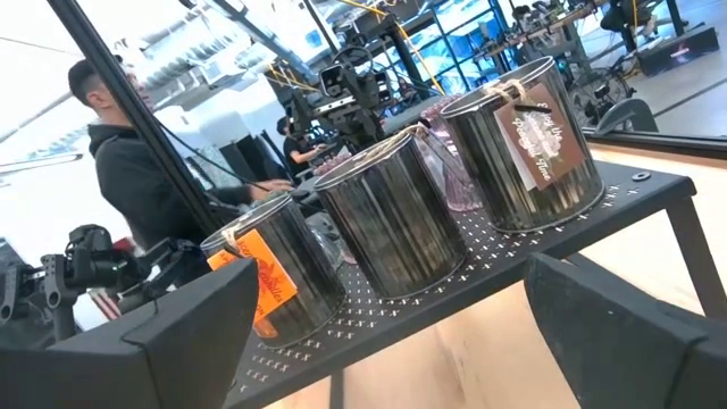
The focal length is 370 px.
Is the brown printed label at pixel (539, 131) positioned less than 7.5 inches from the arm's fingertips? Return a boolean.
True
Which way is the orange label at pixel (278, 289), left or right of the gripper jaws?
Should be left.
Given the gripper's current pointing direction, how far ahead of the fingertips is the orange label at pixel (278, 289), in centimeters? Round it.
Close to 11 centimeters.
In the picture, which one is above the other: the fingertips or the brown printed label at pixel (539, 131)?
The brown printed label at pixel (539, 131) appears above the fingertips in the picture.
